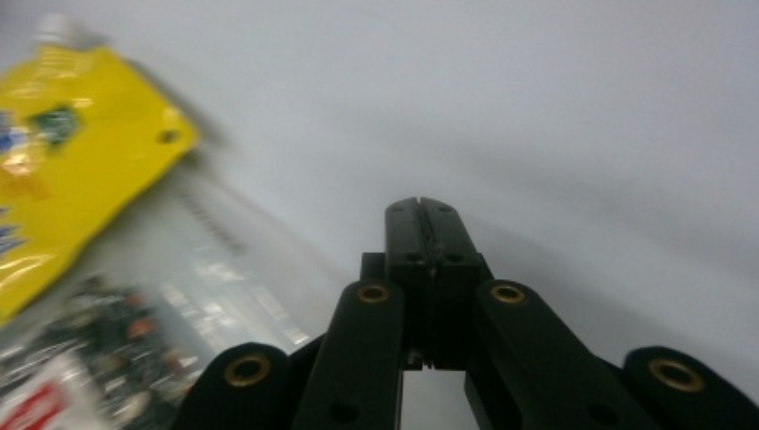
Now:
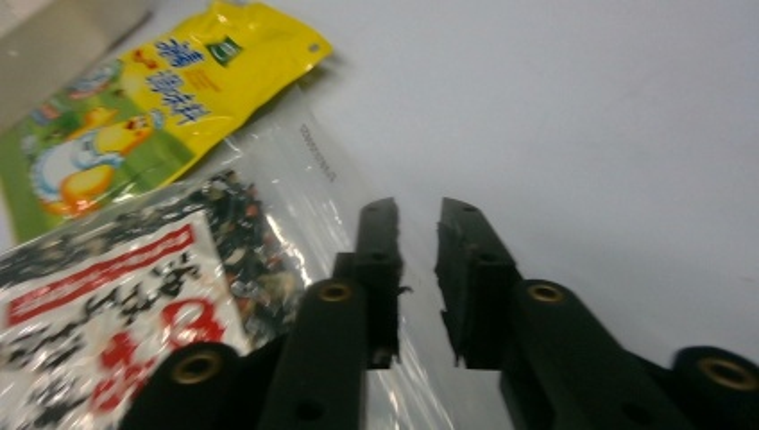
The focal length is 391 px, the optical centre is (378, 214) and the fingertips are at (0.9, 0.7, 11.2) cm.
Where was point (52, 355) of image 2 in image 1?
out of view
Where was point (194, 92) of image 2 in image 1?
[7, 202]
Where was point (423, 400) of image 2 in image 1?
out of view
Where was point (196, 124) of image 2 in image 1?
[2, 268]
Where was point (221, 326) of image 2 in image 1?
out of view
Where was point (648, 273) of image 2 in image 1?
out of view
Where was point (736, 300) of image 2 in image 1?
out of view
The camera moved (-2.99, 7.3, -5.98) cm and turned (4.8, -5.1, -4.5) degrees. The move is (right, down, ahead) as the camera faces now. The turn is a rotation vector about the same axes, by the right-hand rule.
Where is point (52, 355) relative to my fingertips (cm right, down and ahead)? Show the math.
Same point in image 1: out of view, so can't triangulate
Estimated depth ≈ 14.5 cm
Right of the camera = (x - centre x) · depth / focal length = (52 - 378) · 14.5 / 391 = -12.1 cm
Down from the camera = (y - centre y) · depth / focal length = (355 - 214) · 14.5 / 391 = 5.2 cm
Offset = (right, down, depth) - fingertips = (-12.1, 5.2, 14.5) - (0.9, 0.7, 11.2) = (-13.0, 4.5, 3.3) cm
Would the fingertips close on that exact spot? no
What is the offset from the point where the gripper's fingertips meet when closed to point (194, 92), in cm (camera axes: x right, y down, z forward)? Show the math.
Same point in image 1: (7, 202)
Lens distortion: small
With the camera's turn undone = (7, 202) rotated by (-4.8, 5.1, 4.5) degrees = (69, 209)
Disparity in x = 69 - 194 = -125 px
Pixels from centre = 69 - 378 = -309 px
Depth = (focal length · move right - pixels from centre · move ahead) / disparity = (391 · (-2.99) - (-309) · (-5.98)) / (-125) = (-1169.09 - 1847.82) / (-125) = -3016.91 / (-125) = 24.1 cm
Right of the camera = (x - centre x) · depth / focal length = (194 - 378) · 24.1 / 391 = -11.3 cm
Down from the camera = (y - centre y) · depth / focal length = (92 - 214) · 24.1 / 391 = -7.5 cm
Offset = (right, down, depth) - fingertips = (-11.3, -7.5, 24.1) - (0.9, 0.7, 11.2) = (-12.2, -8.2, 12.9) cm
Would the fingertips close on that exact spot? no
